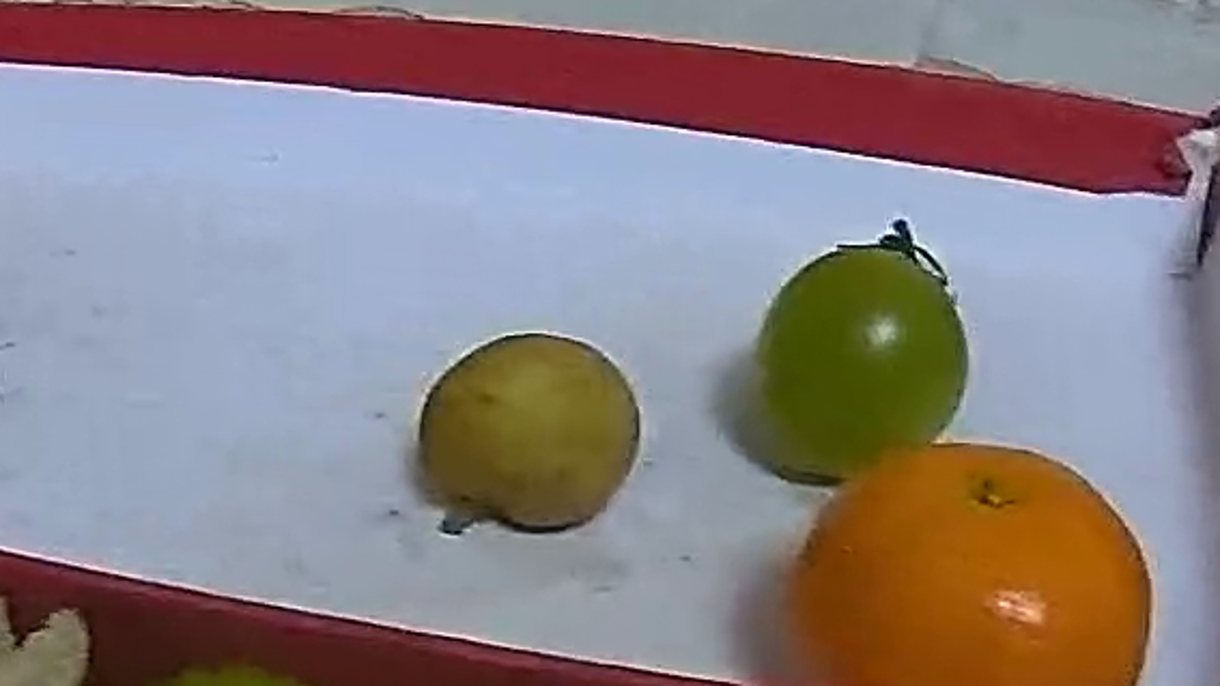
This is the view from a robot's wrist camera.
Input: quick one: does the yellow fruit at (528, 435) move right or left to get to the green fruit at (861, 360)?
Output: right
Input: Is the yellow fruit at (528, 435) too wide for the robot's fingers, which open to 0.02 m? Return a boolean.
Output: true
